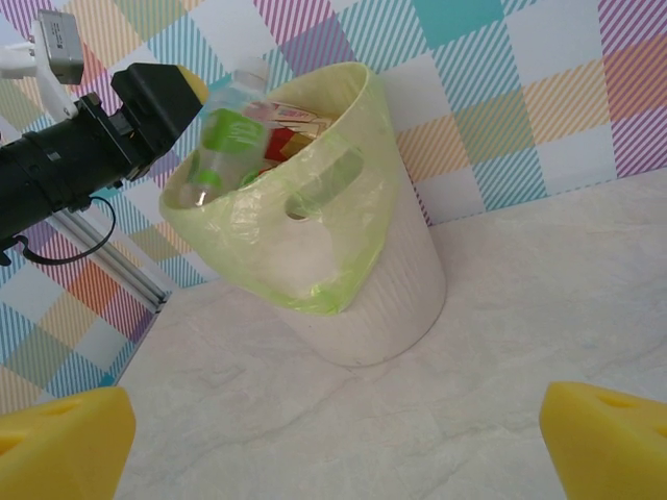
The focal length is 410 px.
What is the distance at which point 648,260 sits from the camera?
444 millimetres

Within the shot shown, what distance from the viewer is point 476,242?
1.939 ft

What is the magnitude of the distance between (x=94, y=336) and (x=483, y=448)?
0.80m

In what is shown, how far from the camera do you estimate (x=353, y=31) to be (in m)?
0.50

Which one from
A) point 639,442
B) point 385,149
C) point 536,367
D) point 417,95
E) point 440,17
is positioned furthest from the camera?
point 417,95

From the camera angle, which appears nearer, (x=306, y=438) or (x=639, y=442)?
(x=639, y=442)

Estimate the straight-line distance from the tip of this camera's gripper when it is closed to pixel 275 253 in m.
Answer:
0.29

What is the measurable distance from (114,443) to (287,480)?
44.2 centimetres

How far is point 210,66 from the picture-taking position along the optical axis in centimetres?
57.3

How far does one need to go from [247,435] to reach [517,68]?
58.0 cm

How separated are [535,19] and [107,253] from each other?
0.89 meters

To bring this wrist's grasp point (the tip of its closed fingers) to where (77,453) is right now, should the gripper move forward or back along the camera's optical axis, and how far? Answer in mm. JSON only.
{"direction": "back", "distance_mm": 18}

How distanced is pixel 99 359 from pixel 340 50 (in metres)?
0.78

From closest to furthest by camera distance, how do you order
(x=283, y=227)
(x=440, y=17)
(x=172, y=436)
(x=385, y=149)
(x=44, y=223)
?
(x=283, y=227) → (x=385, y=149) → (x=440, y=17) → (x=172, y=436) → (x=44, y=223)

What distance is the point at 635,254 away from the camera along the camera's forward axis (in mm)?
456

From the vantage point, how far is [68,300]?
833mm

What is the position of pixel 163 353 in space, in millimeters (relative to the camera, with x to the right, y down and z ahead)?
(-319, 197, 786)

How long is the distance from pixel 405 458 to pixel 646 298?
0.976 ft

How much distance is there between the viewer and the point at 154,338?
0.84m

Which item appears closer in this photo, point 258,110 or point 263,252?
point 263,252

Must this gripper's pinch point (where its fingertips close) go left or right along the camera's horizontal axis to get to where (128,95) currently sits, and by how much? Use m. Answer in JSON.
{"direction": "left", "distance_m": 0.150}

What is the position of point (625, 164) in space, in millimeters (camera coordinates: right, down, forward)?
(398, -117, 543)

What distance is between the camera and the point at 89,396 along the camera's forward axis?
3.28 inches

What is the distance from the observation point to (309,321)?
0.47m

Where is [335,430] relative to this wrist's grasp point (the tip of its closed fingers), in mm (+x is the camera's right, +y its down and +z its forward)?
(6, 178, 392)

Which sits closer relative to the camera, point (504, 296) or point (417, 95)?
point (504, 296)

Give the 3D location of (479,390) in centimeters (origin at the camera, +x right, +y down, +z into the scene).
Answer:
(16.1, 14.8, 43.4)
